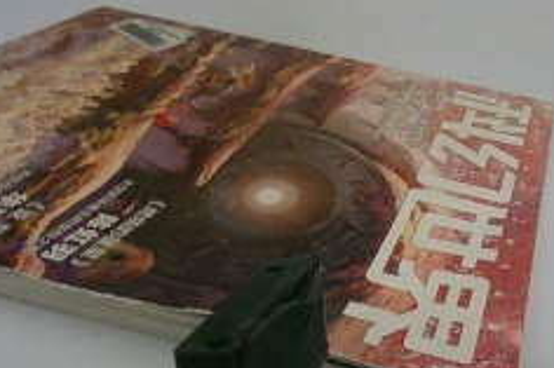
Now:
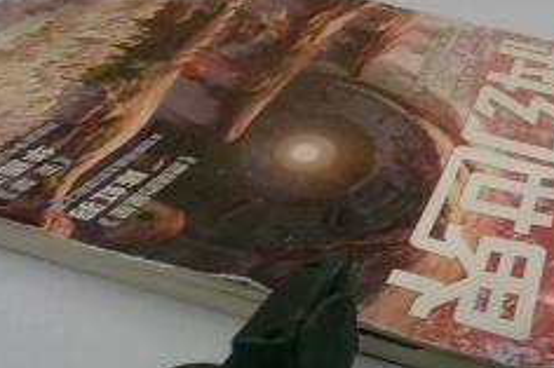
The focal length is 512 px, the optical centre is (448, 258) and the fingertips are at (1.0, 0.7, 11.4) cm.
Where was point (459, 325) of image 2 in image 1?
[408, 351]
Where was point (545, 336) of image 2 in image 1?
[487, 359]
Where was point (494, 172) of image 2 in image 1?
[444, 212]
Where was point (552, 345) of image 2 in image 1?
[493, 367]
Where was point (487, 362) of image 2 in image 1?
out of view
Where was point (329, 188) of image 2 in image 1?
[292, 229]
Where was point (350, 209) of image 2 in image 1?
[311, 248]
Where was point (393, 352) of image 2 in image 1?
out of view
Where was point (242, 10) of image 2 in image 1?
[213, 65]
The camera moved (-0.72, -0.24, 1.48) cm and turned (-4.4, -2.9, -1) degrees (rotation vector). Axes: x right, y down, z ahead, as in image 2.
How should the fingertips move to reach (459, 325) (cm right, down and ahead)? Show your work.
Match in image 1: (408, 351)
Lens distortion: small
Corrected for the turn = (408, 351) rotated by (4.4, 2.9, 1) degrees = (433, 310)
Disparity in x = 433 - 459 = -26 px
Pixels from centre = 433 - 448 = -15 px
Depth = (focal length * move right - pixels from centre * move ahead) / disparity = (512 * (-0.72) - (-15) * 1.48) / (-26) = (-368.64 - (-22.2)) / (-26) = -346.44 / (-26) = 13.3 cm
Right of the camera = (x - centre x) * depth / focal length = (459 - 448) * 13.3 / 512 = 0.3 cm
Down from the camera = (y - centre y) * depth / focal length = (325 - 258) * 13.3 / 512 = 1.7 cm
Offset = (right, down, depth) - fingertips = (0.3, 1.7, 13.3) - (1.0, 0.7, 11.4) = (-0.7, 1.0, 1.9) cm
Between the fingers? no
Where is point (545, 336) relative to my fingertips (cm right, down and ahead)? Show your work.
Match in image 1: (487, 359)
Lens distortion: small
Corrected for the turn = (487, 359) rotated by (4.4, 2.9, 1) degrees = (511, 320)
Disparity in x = 511 - 545 = -34 px
Pixels from centre = 511 - 448 = 63 px
Depth = (focal length * move right - pixels from centre * move ahead) / disparity = (512 * (-0.72) - 63 * 1.48) / (-34) = (-368.64 - 93.24) / (-34) = -461.88 / (-34) = 13.6 cm
Right of the camera = (x - centre x) * depth / focal length = (545 - 448) * 13.6 / 512 = 2.6 cm
Down from the camera = (y - centre y) * depth / focal length = (336 - 258) * 13.6 / 512 = 2.1 cm
Offset = (right, down, depth) - fingertips = (2.6, 2.1, 13.6) - (1.0, 0.7, 11.4) = (1.6, 1.4, 2.2) cm
Between the fingers? no
